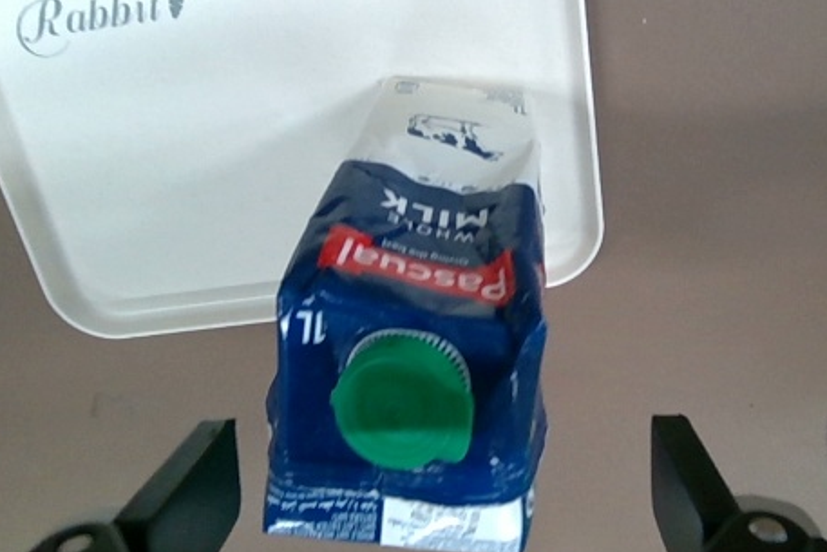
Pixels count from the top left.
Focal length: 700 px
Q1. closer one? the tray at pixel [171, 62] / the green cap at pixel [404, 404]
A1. That's the green cap.

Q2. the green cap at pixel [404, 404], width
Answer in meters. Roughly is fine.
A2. That'd be about 0.03 m.

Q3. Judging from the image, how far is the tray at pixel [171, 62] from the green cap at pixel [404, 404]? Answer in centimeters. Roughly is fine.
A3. 25 cm or so.

